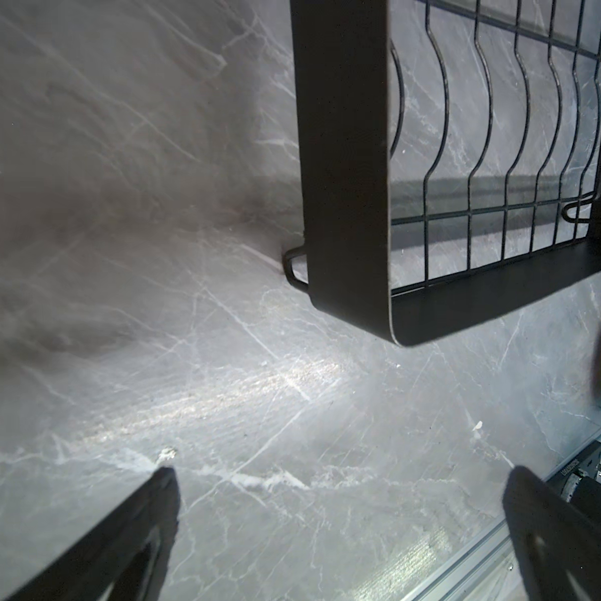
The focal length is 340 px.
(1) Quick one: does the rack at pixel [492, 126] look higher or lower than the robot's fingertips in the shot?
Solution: higher
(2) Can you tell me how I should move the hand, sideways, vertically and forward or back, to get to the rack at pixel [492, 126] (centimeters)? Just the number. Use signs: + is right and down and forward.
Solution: +9.5, -8.1, +18.0
